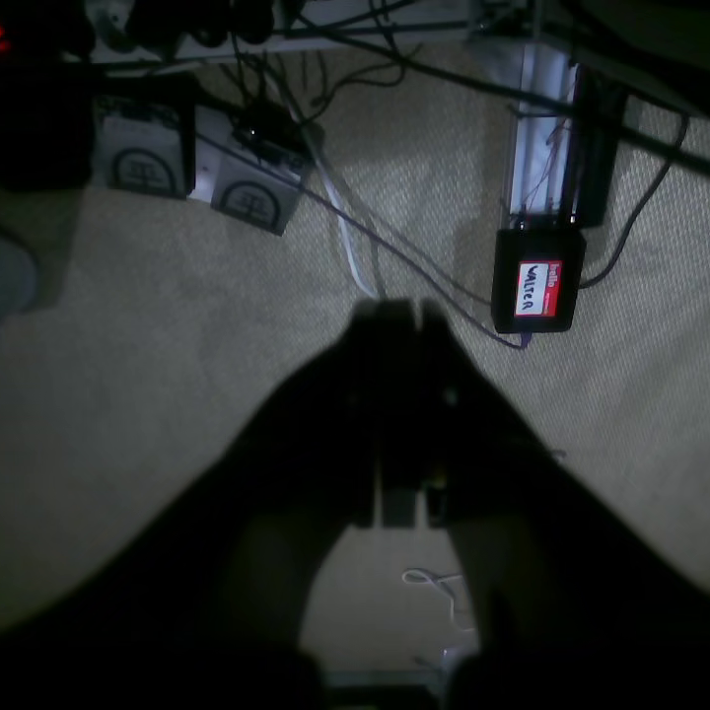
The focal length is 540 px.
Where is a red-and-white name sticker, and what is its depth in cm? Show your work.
Position in the image: (538, 288)
Endpoints: (535, 317), (541, 261)
Apparent size = √((541 − 535)² + (317 − 261)²) = 56 px
Physical size ≈ 5.8 cm
Depth = focal length × physical size / apparent size = 540 × 5.8 / 56 = 55.9 cm
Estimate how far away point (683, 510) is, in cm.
87.5
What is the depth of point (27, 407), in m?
0.756
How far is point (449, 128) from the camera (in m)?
0.547
